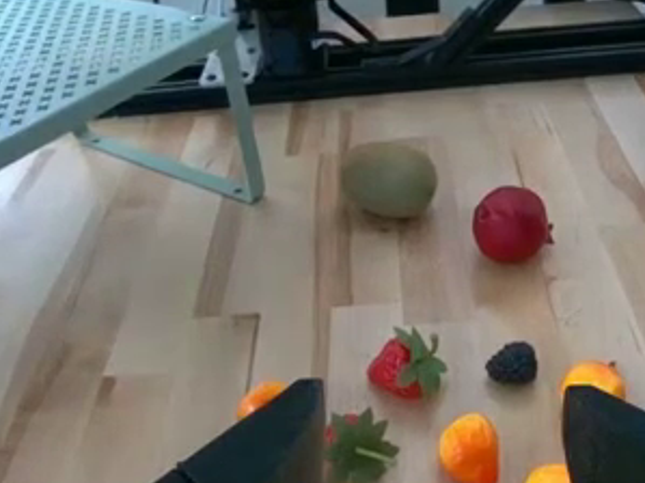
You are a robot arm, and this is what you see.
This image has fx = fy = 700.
Q: Is the red fruit @ [512, 229]'s width under 2 cm? Write 1 for yes and 0 for no.
A: 0
